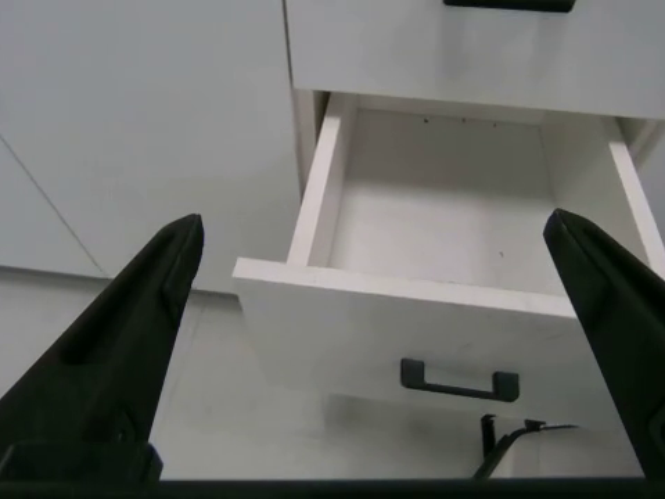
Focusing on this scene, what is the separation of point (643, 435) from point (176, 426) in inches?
31.40

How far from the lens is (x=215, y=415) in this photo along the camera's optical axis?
777mm

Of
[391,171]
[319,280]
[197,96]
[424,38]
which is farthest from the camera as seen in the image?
[391,171]

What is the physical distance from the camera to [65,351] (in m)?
0.082

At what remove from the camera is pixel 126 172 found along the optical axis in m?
0.581

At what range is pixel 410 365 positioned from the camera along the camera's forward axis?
37.4cm

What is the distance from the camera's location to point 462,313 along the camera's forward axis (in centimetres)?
31.1

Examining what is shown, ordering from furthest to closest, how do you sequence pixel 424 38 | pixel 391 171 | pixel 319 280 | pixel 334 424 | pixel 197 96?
1. pixel 334 424
2. pixel 391 171
3. pixel 197 96
4. pixel 424 38
5. pixel 319 280

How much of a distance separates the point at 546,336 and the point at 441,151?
0.372 metres

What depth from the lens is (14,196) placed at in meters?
0.664

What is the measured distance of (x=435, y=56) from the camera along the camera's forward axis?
15.54 inches

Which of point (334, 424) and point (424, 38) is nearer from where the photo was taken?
point (424, 38)

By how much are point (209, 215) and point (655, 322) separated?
23.24 inches

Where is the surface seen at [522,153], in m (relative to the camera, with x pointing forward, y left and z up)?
(0.620, -0.266, 0.134)

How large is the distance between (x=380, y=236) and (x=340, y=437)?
1.293 feet

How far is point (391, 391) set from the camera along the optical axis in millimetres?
440

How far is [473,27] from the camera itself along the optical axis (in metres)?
0.370

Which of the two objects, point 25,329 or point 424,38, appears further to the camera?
point 25,329

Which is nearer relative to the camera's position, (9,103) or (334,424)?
(9,103)

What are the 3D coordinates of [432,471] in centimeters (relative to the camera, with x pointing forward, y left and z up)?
(72.6, -16.5, -36.4)

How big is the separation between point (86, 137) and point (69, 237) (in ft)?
0.835

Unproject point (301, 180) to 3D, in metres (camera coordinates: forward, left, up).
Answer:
(0.549, 0.037, 0.083)
